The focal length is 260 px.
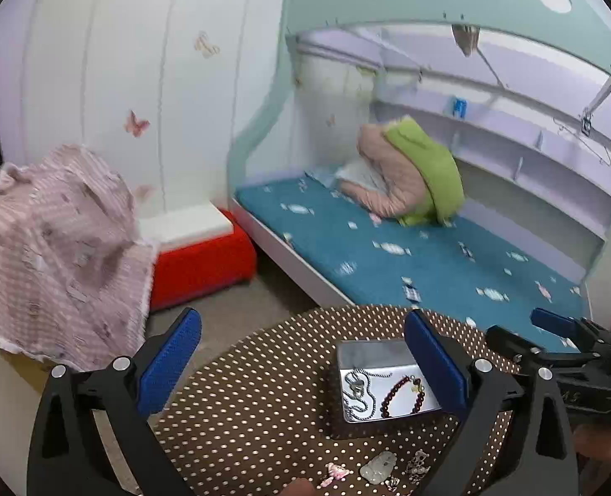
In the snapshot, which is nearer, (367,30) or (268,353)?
(268,353)

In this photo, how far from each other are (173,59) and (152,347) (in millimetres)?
1310

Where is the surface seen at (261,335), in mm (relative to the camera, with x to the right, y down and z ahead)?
(-58, 118, 327)

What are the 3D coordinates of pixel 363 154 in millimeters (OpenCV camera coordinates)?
(342, -541, 1397)

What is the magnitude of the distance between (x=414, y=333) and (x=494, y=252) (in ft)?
4.736

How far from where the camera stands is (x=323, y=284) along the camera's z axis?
0.924m

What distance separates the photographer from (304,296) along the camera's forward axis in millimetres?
1375

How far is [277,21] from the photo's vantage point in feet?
3.233

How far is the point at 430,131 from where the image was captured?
57.46 inches

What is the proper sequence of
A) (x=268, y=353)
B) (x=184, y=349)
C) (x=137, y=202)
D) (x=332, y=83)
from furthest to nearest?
(x=332, y=83)
(x=137, y=202)
(x=268, y=353)
(x=184, y=349)

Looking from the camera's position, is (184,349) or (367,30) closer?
(184,349)

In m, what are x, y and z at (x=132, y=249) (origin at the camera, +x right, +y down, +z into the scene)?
(-0.737, 0.013, 0.908)

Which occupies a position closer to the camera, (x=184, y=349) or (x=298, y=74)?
(x=184, y=349)

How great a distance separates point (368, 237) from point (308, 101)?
946 mm

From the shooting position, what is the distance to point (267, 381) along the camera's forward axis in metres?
0.271

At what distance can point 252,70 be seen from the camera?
1.100 m

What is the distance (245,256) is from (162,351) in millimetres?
1218

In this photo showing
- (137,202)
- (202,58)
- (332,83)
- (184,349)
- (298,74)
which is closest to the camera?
(184,349)

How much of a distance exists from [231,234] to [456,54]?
1805mm

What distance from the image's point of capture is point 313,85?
1362 millimetres

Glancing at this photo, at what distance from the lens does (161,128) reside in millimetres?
992

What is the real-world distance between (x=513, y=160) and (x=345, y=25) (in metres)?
1.183

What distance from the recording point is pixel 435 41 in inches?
45.36
